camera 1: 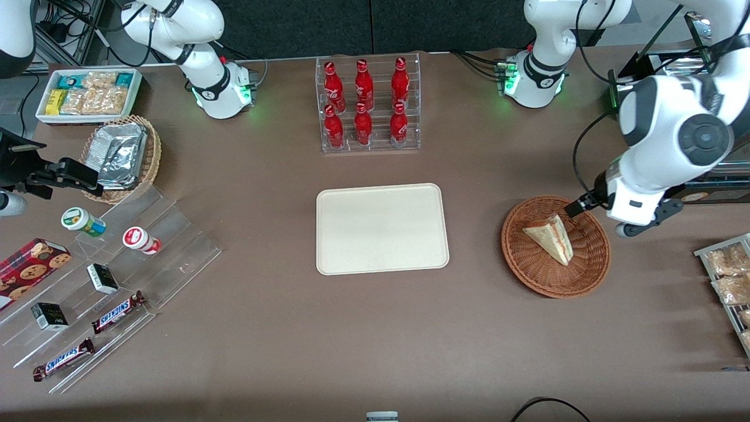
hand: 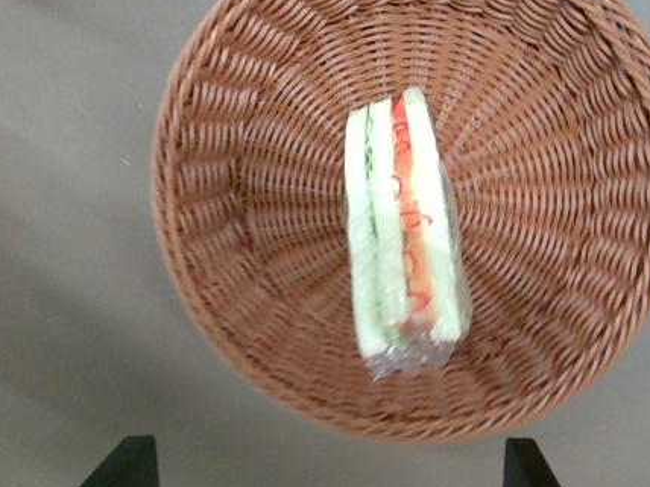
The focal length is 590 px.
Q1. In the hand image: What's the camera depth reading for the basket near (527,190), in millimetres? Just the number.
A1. 341

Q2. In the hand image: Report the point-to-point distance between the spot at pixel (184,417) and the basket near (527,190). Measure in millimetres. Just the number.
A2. 294

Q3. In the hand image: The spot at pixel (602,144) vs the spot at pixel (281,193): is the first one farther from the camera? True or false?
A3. false

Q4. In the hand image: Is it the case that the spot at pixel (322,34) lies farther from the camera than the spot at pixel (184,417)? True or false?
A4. false

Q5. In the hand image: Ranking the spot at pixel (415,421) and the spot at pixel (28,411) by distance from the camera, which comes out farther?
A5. spot at pixel (28,411)

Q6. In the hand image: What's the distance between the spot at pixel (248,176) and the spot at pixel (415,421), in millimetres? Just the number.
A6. 184

